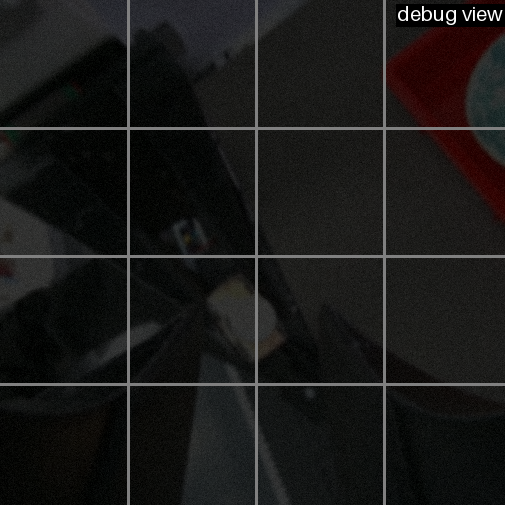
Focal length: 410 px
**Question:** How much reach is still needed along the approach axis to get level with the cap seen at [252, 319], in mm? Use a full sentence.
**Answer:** In the pointing direction, the distance still to close between the jaws and the cap seen at [252, 319] is 7 mm.

